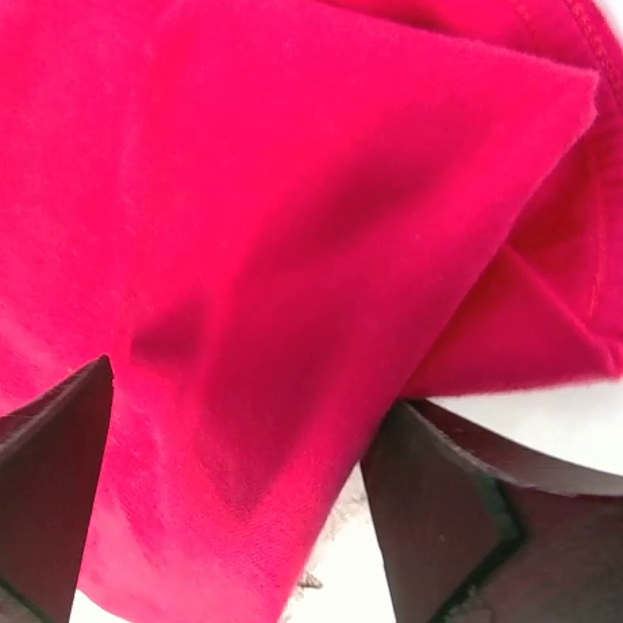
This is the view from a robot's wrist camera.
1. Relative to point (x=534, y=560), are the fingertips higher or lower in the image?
Higher
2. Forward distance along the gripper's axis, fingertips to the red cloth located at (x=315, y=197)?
7 millimeters
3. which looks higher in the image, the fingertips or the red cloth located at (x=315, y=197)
The red cloth located at (x=315, y=197)
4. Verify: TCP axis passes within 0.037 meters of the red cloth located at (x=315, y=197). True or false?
False
